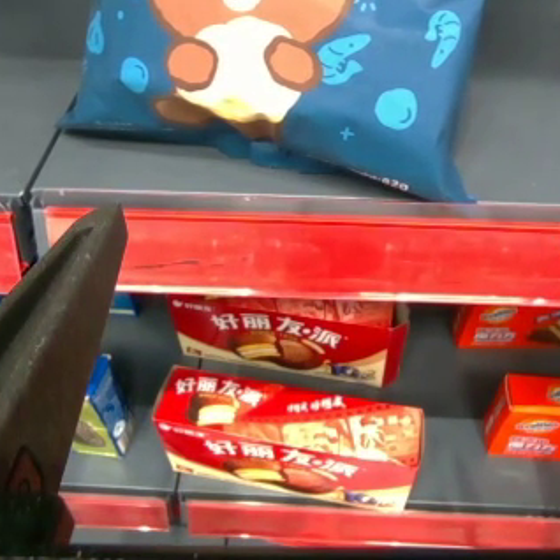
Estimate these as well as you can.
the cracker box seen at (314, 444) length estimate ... 22 centimetres.
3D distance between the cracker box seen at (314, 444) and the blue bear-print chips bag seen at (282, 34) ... 36 centimetres.
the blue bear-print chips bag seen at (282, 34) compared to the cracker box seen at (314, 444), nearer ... The blue bear-print chips bag.
